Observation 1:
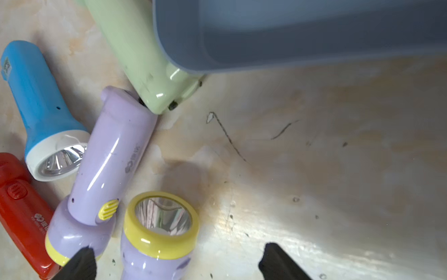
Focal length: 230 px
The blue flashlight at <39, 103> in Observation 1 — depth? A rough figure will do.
153 millimeters.
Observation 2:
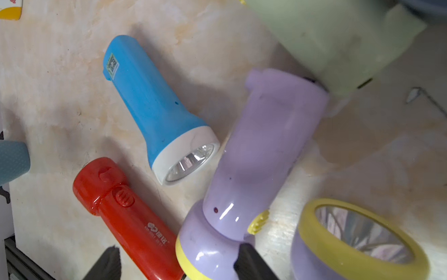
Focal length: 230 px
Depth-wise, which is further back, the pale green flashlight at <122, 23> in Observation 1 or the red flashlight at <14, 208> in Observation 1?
The red flashlight.
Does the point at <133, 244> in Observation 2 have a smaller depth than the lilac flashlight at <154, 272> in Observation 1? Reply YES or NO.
NO.
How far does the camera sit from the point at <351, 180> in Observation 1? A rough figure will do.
130 millimeters.
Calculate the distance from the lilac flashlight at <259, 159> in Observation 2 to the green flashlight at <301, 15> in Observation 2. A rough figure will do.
65 millimeters.
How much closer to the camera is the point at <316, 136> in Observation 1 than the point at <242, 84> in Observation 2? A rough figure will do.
25 millimeters.
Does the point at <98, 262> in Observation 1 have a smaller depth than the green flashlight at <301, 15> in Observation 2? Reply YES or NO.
NO.
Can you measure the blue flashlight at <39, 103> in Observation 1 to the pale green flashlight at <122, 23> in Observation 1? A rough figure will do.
98 millimeters.
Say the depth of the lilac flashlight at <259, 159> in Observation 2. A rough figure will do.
123 millimeters.
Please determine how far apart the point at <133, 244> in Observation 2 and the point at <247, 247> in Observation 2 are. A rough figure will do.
118 millimeters.
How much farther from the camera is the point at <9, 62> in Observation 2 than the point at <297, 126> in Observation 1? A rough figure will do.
191 millimeters.
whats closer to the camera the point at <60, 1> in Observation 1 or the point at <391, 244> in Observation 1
The point at <391, 244> in Observation 1.
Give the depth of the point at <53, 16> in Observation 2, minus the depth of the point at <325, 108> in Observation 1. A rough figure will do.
120 millimeters.
